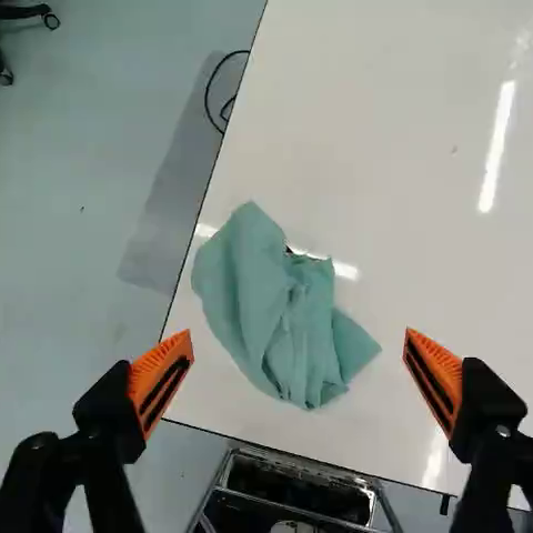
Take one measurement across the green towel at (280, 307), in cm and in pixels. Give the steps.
Actual span ~ 13.8 cm
Opposite edges: (226, 348), (332, 269)
Span in the image = sqrt((332 - 226)**2 + (348 - 269)**2) = 132 px
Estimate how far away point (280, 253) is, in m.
0.262
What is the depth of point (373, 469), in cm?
28.1
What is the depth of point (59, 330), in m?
1.081
